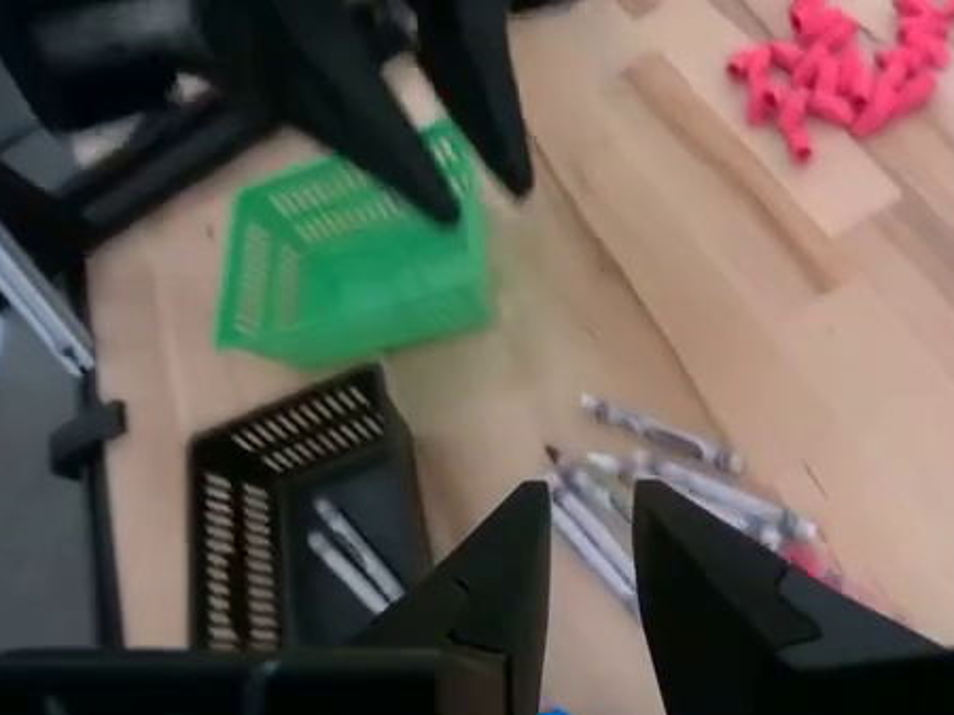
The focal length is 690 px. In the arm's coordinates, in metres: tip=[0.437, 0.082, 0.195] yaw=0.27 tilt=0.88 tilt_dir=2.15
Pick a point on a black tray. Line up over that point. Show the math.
Black tray: at (321, 444)
Going straight down, the gripper lands at: (728, 640)
Offset right in the image: about -0.195 m
Offset up in the image: about 0.103 m
Image right, in the arm's axes = (cos(yaw), sin(yaw)) = (cos(0.27), sin(0.27)) = (0.964, 0.267)
Image up, in the arm's axes = (-sin(yaw), cos(yaw)) = (-0.267, 0.964)
Move = offset right * image right + offset up * image up = -0.195 * (0.964, 0.267) + 0.103 * (-0.267, 0.964) = (-0.215, 0.047) m
Goal = tip + move = (0.437, 0.082) + (-0.215, 0.047) = (0.222, 0.129) m
Distance to move = sqrt((-0.215)^2 + 0.047^2) = 0.220 m
Already lined up (within 0.02 m)? 0.220 >= 0.02, so no
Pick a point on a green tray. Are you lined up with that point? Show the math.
Green tray: at (355, 278)
Going straight down, the gripper lands at: (728, 640)
Offset right in the image: about -0.197 m
Offset up in the image: about 0.217 m
Image right, in the arm's axes = (cos(yaw), sin(yaw)) = (cos(0.27), sin(0.27)) = (0.964, 0.267)
Image up, in the arm's axes = (-sin(yaw), cos(yaw)) = (-0.267, 0.964)
Move = offset right * image right + offset up * image up = -0.197 * (0.964, 0.267) + 0.217 * (-0.267, 0.964) = (-0.248, 0.157) m
Goal = tip + move = (0.437, 0.082) + (-0.248, 0.157) = (0.189, 0.239) m
Distance to move = sqrt((-0.248)^2 + 0.157^2) = 0.294 m
Lined up (within 0.02 m)? 0.294 >= 0.02, so no
